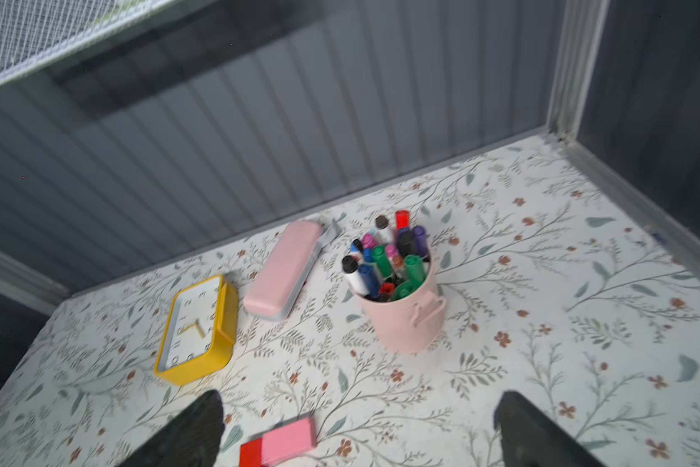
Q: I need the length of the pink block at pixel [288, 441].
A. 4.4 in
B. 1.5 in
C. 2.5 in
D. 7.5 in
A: C
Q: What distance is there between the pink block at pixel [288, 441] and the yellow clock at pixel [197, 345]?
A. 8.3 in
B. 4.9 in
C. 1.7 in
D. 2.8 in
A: A
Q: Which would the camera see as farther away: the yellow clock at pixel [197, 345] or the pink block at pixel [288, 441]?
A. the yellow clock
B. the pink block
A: A
